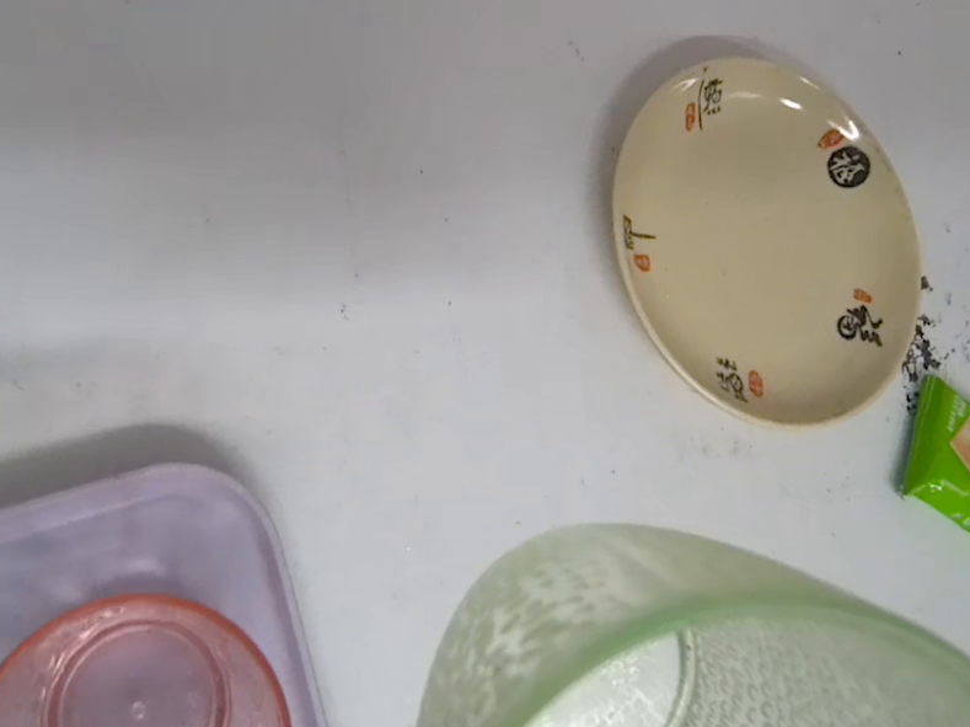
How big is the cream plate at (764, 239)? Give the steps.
Actual size ≈ 15.0 cm
Edges: (709, 60), (821, 422)
Size in pixels = sqrt((821 - 709)^2 + (422 - 60)^2) = 379 px
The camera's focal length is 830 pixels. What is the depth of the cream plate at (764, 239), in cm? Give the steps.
Distance from the camera = focal length * actual size / size in pixels = 830 * 15.0 / 379 = 32.8 cm
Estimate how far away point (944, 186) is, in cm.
40.5
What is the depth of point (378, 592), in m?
0.290
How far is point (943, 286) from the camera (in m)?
0.392
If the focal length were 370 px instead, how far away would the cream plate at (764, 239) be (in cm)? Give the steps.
Distance from the camera = focal length * actual size / size in pixels = 370 * 15.0 / 379 = 14.6 cm
